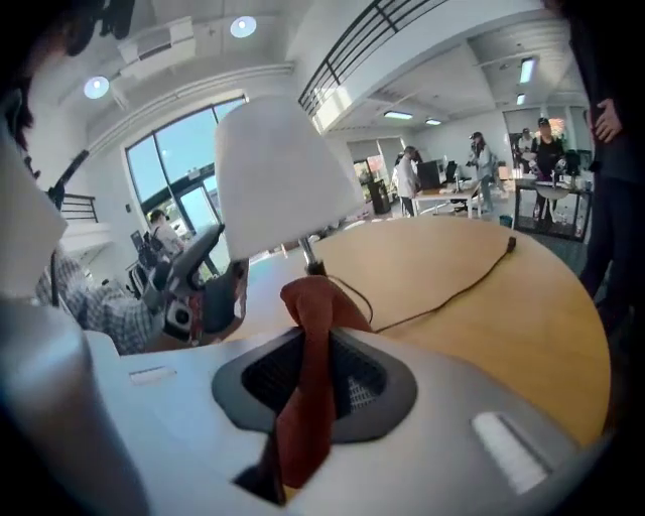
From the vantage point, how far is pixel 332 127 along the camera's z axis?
9.270ft

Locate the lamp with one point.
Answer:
(276, 182)

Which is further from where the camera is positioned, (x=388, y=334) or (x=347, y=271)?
(x=347, y=271)

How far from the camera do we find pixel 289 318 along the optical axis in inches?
13.38

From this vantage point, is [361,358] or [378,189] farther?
[378,189]

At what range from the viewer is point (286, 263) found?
27.46 inches

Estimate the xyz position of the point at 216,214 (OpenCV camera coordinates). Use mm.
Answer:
(-2494, -954, 3179)

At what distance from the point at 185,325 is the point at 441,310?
14.17 inches

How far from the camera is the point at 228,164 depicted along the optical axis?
0.469 ft

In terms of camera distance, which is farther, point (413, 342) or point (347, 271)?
point (347, 271)

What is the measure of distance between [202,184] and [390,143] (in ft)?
18.768

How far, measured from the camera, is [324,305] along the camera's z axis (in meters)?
0.101

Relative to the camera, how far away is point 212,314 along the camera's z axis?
0.155 m

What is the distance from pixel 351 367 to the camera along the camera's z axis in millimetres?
70

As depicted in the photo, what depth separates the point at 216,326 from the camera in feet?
0.499

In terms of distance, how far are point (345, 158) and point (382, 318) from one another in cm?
460.2

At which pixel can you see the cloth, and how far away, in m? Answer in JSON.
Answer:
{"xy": [307, 373], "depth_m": 0.089}

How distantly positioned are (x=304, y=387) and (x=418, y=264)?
360 millimetres

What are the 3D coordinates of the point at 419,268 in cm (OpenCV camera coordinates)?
(23.5, 3.5, 32.0)
